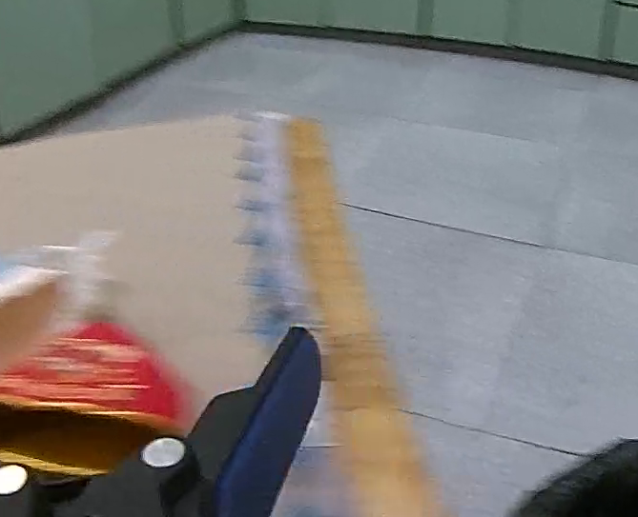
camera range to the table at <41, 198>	1.4 feet
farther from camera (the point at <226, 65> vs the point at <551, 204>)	the point at <226, 65>
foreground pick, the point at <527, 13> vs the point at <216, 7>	the point at <527, 13>
